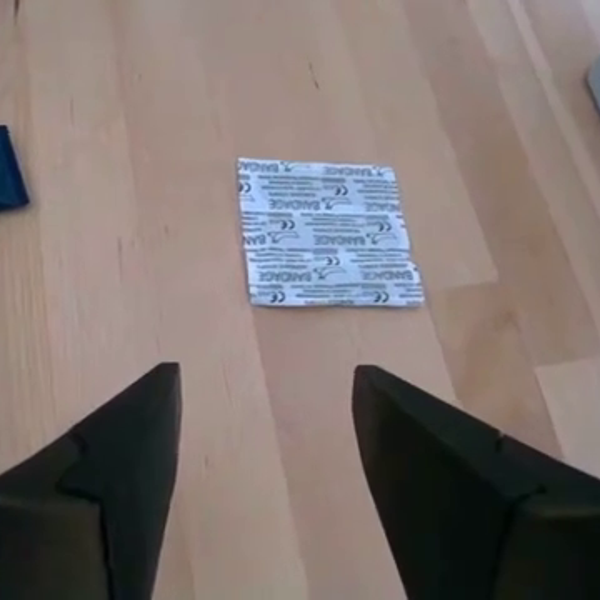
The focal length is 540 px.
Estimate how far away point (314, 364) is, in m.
0.26
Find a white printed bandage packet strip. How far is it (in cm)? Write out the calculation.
Location: (327, 240)
Edges: (244, 232), (405, 232)
Apparent size = 405 - 244 = 161 px
Real size: about 8.8 cm
Depth = focal length * real size / apparent size = 540 * 8.8 / 161 = 29.5 cm
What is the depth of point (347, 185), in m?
0.29
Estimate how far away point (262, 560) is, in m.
0.22
